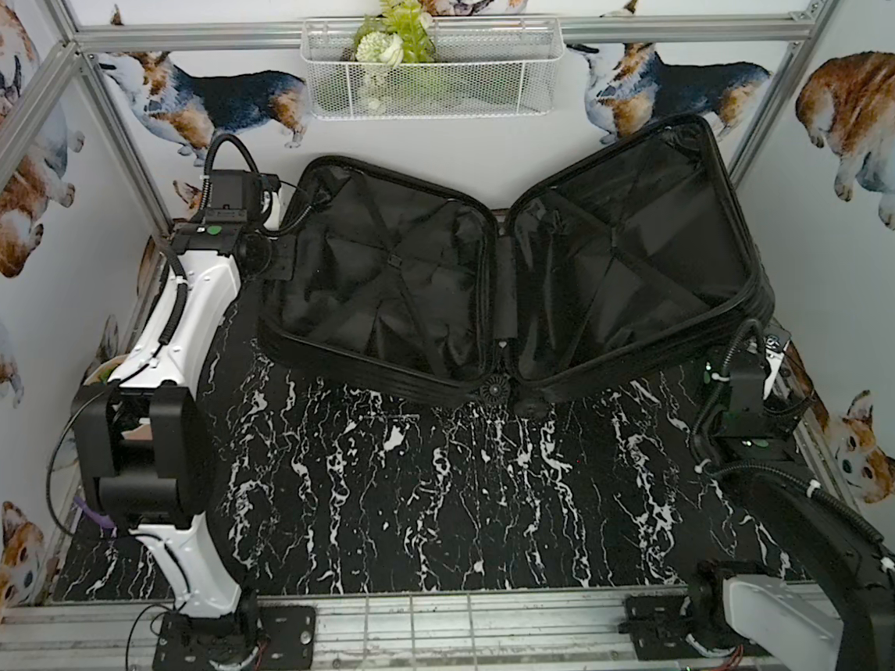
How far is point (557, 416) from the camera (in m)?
0.951
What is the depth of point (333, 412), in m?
0.962
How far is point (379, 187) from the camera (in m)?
1.108
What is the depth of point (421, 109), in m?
0.925
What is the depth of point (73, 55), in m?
0.936
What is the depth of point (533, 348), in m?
0.929
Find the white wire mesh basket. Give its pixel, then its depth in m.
(347, 79), 0.876 m
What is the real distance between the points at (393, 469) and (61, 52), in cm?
82.8
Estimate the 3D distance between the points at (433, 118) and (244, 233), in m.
0.412
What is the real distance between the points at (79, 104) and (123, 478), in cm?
76.3
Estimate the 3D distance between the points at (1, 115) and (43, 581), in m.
0.664
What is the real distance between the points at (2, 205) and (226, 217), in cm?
33.8
